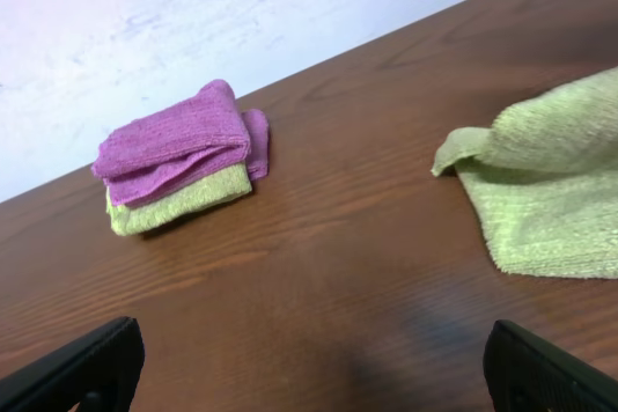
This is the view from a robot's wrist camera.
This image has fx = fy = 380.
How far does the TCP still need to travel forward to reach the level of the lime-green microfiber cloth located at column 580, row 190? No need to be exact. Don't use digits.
sixteen centimetres
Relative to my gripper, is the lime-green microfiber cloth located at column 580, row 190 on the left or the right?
right
